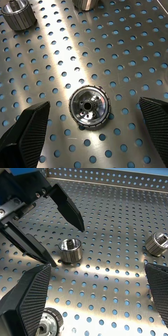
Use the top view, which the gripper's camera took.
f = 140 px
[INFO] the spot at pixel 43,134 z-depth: 9 centimetres
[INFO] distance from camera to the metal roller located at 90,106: 13 centimetres
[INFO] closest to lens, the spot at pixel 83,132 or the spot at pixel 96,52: the spot at pixel 83,132
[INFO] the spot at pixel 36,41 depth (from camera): 19 centimetres
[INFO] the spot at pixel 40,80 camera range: 17 centimetres
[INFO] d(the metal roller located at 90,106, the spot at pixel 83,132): 3 centimetres
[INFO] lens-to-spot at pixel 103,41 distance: 18 centimetres
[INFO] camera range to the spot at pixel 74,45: 18 centimetres
